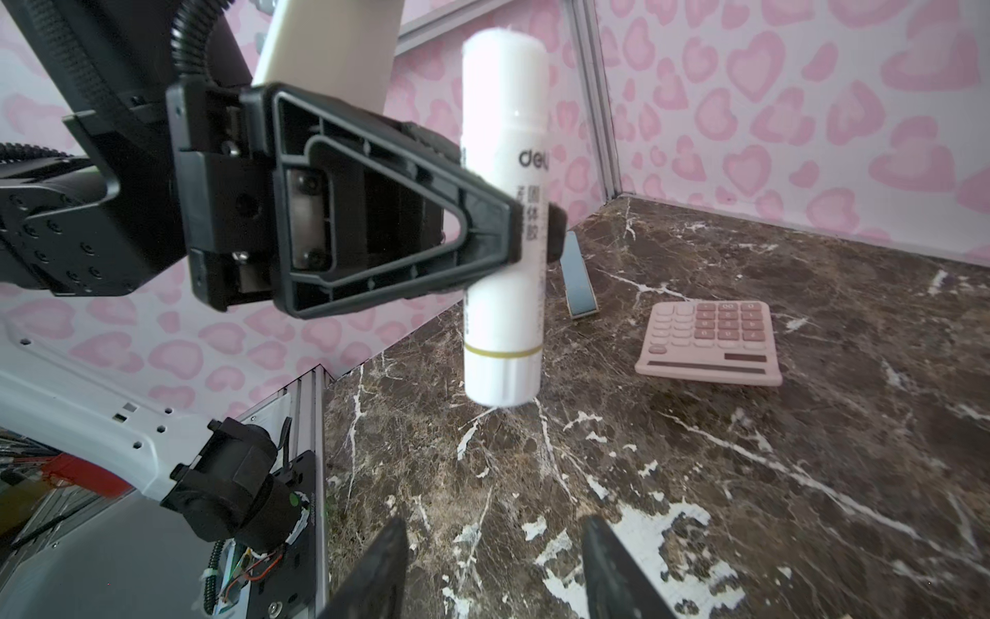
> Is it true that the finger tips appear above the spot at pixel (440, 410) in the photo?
no
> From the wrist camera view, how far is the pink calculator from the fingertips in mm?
about 361 mm
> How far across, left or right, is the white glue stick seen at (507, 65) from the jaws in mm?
right 5 mm
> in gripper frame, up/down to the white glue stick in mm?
up 99 mm
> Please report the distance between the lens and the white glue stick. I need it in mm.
about 83 mm
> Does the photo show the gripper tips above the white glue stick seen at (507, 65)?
no
